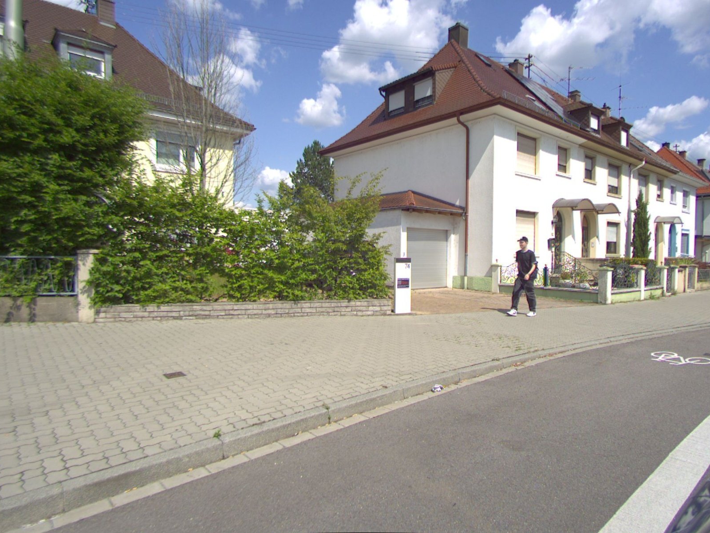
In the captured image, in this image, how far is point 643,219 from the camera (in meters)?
22.3

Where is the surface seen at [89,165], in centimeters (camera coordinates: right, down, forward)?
(-474, -174, 799)

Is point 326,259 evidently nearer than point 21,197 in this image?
No

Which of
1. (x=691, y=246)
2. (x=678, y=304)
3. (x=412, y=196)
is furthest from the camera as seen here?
(x=691, y=246)

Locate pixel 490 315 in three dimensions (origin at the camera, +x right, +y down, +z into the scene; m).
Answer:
(3.00, 1.05, 9.69)

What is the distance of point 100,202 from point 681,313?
1329cm

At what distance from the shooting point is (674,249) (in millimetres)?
28245

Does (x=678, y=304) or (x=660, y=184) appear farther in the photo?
(x=660, y=184)

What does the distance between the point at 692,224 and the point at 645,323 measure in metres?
26.6

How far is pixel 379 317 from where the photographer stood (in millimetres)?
8858

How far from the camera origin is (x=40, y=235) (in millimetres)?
7666

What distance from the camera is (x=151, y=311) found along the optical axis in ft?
26.6

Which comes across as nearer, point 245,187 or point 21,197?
point 21,197

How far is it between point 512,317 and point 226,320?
593 centimetres

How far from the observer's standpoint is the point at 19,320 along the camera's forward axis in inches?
309

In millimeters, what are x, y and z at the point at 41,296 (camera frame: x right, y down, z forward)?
(-5529, 498, 7956)

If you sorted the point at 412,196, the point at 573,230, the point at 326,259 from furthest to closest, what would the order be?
the point at 573,230
the point at 412,196
the point at 326,259

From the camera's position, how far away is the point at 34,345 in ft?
20.4

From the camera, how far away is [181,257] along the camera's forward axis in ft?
27.3

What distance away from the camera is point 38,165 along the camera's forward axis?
312 inches

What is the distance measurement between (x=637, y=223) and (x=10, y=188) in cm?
2532

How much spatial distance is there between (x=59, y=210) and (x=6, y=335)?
6.76ft

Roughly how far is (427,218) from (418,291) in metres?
2.77
